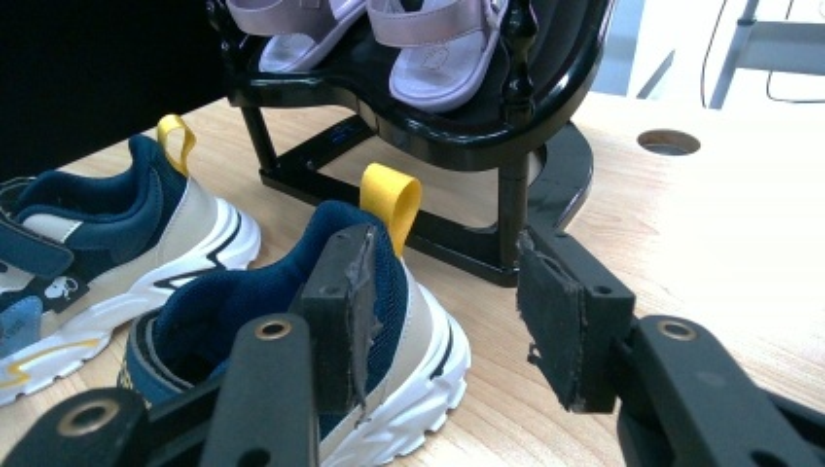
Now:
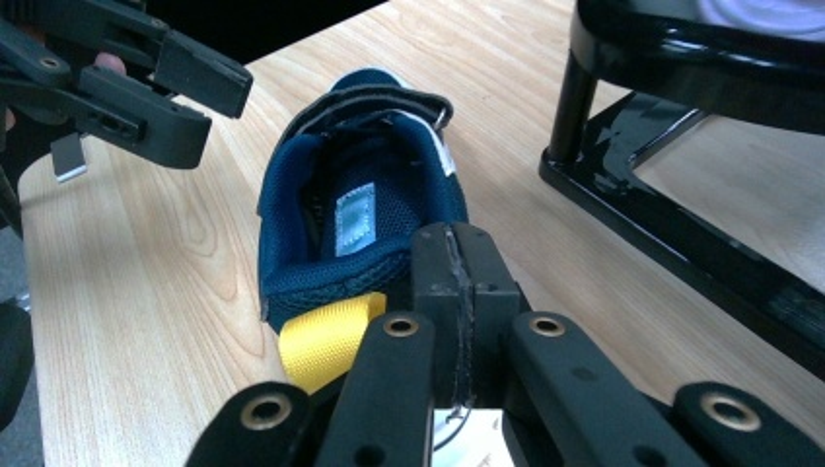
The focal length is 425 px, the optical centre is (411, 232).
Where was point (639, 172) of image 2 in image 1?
[320, 170]
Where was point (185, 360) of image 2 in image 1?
out of view
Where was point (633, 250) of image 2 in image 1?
[306, 205]
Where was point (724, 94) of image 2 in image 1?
[266, 99]
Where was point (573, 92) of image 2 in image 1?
[250, 125]
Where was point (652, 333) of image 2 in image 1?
hidden
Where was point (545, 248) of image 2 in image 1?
[256, 214]
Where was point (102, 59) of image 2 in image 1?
out of view
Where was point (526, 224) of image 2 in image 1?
[248, 207]
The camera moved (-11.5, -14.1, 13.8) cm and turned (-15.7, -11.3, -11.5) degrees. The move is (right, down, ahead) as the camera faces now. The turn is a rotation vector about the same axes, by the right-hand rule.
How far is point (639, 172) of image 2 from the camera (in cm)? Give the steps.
In image 1: (320, 170)
Lens distortion: small
Corrected for the turn = (320, 170) rotated by (15.7, 11.3, 11.5) degrees = (428, 36)
Shift in x = 428 - 639 = -211 px
Pixels from centre = 428 - 411 = 17 px
Depth = (focal length × move right - pixels from centre × move ahead) / shift = (425 × (-11.5) - 17 × 13.8) / (-211) = (-4887.5 - 234.6) / (-211) = -5122.1 / (-211) = 24.3 cm
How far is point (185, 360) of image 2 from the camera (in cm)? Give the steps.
In image 1: out of view, so can't triangulate
Depth ≈ 20.6 cm
